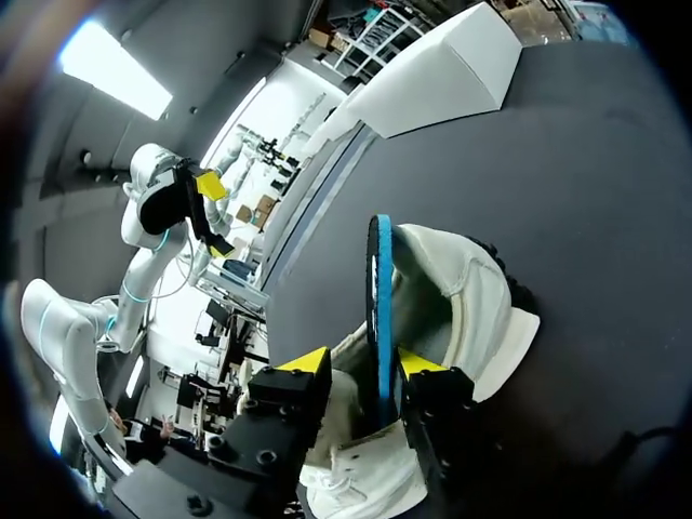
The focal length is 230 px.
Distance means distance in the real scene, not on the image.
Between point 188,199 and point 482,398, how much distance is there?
0.407 metres

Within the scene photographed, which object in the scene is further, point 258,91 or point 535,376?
point 258,91

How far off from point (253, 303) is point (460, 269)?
7.112 feet

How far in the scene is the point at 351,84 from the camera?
3265 mm

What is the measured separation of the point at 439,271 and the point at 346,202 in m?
0.498

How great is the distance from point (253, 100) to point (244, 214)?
7.930ft

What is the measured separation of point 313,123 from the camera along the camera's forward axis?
12.423ft

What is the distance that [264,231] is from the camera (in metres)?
4.021

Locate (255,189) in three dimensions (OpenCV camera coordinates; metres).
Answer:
(-2.011, -1.444, 3.785)

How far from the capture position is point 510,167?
19.9cm

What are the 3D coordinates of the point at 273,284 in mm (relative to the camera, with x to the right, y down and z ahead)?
(-435, 91, 1046)

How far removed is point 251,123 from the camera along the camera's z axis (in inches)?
135.03

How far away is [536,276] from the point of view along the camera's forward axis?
0.142m

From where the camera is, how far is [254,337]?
3805mm

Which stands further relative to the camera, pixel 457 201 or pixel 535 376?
pixel 457 201

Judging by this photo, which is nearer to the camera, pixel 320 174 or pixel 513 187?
pixel 513 187

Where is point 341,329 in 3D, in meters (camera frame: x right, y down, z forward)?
(-0.032, 0.094, 0.330)

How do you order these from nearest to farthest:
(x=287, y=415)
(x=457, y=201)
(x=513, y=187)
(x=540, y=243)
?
(x=287, y=415)
(x=540, y=243)
(x=513, y=187)
(x=457, y=201)

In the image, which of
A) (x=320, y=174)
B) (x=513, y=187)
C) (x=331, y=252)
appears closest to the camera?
(x=513, y=187)

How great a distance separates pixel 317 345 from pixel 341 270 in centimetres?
14.1

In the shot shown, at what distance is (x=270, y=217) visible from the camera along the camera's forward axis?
3981 millimetres

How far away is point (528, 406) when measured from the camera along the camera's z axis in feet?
0.340

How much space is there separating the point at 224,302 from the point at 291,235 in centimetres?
129.5
